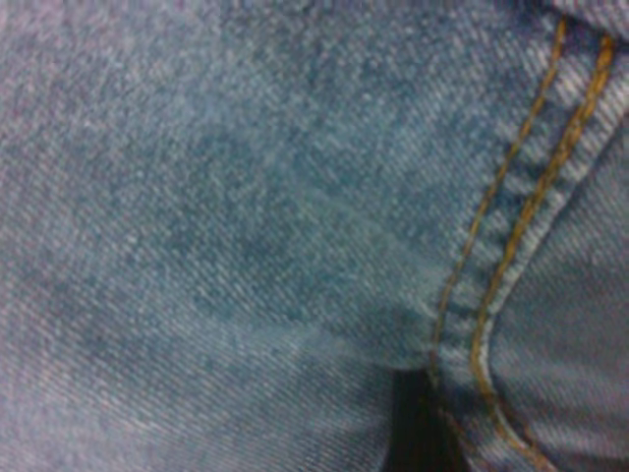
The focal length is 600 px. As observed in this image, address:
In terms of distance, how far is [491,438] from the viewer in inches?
3.66

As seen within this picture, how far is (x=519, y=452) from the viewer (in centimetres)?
9.2
